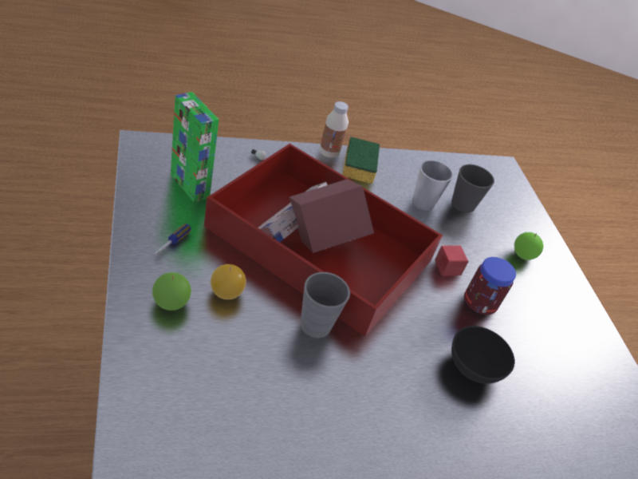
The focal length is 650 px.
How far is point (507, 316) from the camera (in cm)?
124.9
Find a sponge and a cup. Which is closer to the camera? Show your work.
Sponge: pixel (361, 160), depth ≈ 145.2 cm
Cup: pixel (325, 294), depth ≈ 112.4 cm
Comparison: 112.4 < 145.2
Closer to the camera: cup
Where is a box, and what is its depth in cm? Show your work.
Location: (193, 146)
Opposite edges: (191, 199), (197, 97)
Span in pixels = √((197 − 191)² + (199 − 97)²) = 102 px
Actual span ≈ 20.4 cm
Distance from the camera = focal length × actual span / span in pixels = 650 × 20.4 / 102 = 130.0 cm
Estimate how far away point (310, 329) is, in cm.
110.2
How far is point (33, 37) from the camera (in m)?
2.732
